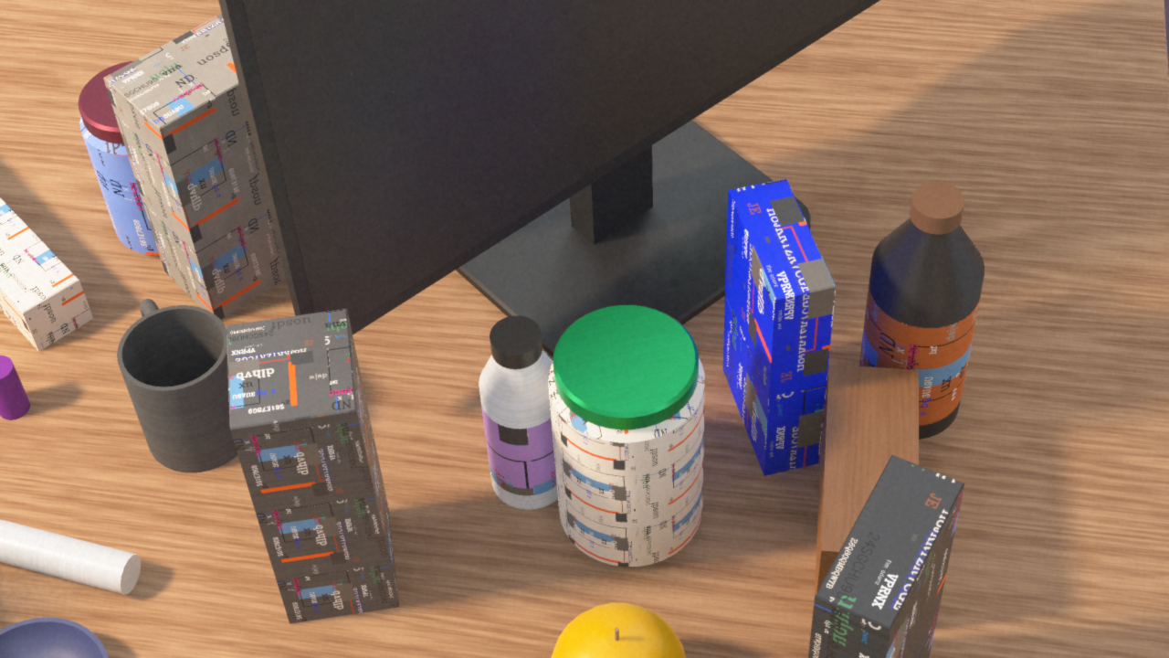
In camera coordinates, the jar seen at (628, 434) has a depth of 102 centimeters.
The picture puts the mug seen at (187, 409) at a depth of 113 centimeters.
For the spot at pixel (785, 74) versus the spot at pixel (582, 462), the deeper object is the spot at pixel (785, 74).
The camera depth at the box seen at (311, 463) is 99 centimeters.
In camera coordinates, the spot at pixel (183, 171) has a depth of 116 centimeters.
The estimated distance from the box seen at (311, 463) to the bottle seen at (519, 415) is 14 centimeters.
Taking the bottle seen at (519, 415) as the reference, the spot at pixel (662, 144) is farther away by 27 centimeters.
